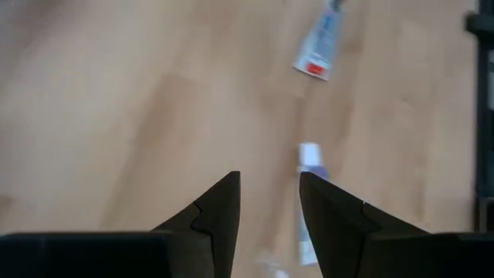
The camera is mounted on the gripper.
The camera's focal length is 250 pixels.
Query: Horizontal alignment with the red-marked tube at x=318, y=50 requires moving which way, left or right?
A) left
B) right
Result: B
Query: Do the fingers need to come up or go down in the wrist cam's view to aim at the red-marked tube at x=318, y=50?
A) down
B) up
Result: B
Query: Along the gripper's pointing direction, how far is the fingertip plane from the red-marked tube at x=318, y=50?
A) 30 centimetres
B) 18 centimetres
Result: B
